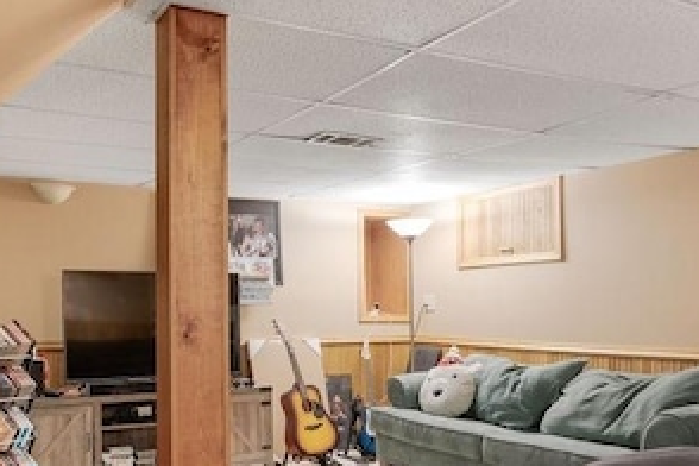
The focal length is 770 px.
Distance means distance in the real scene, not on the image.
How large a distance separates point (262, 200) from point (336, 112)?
2.60m

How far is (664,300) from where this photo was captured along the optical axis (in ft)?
16.1

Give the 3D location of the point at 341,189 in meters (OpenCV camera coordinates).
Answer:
(-0.09, -0.31, 5.81)

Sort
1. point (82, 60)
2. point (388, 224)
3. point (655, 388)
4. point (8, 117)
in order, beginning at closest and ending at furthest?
point (82, 60) → point (8, 117) → point (655, 388) → point (388, 224)

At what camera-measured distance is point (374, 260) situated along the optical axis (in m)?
7.10

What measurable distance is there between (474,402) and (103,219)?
2.87 meters

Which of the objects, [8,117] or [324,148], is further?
[324,148]

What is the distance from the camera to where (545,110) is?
375cm

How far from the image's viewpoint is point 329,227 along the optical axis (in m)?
6.47

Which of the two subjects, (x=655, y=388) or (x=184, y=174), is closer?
(x=184, y=174)

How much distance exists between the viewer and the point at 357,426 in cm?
590

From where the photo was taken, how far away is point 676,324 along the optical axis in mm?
4849

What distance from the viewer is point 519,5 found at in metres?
2.50

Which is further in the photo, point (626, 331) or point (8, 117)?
point (626, 331)

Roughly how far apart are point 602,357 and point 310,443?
202cm

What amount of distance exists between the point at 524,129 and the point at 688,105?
0.72 m

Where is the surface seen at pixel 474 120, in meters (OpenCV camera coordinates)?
(0.57, -0.53, 3.88)

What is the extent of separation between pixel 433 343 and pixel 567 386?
6.08 feet

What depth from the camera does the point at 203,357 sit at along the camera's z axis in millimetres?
2222

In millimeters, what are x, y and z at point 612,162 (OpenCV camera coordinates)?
(1591, -409, 5109)

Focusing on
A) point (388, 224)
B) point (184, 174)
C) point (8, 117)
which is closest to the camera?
point (184, 174)

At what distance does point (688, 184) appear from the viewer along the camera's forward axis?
4.84 m

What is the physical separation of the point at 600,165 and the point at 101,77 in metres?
3.37
